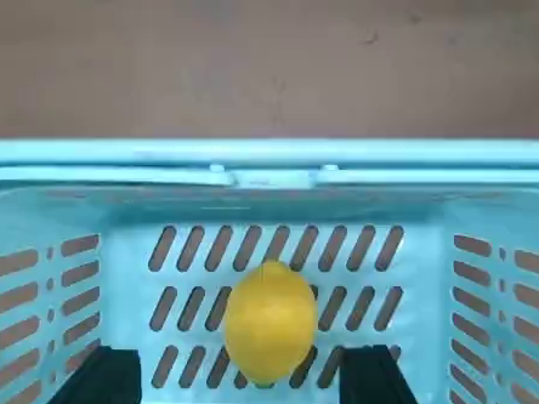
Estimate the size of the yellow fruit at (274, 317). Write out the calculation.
Real span ≈ 7.2 cm
Edges: (232, 360), (308, 284)
Apparent span = √((308 − 232)² + (360 − 284)²) = 107 px
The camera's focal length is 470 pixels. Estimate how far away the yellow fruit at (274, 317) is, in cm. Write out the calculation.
Depth = focal length × real span / apparent span = 470 × 7.2 / 107 = 31.6 cm
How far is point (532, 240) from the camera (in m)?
0.244
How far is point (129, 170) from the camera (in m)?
0.184
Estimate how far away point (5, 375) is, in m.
0.240
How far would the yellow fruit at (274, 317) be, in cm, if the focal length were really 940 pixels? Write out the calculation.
Depth = focal length × real span / apparent span = 940 × 7.2 / 107 = 63.3 cm
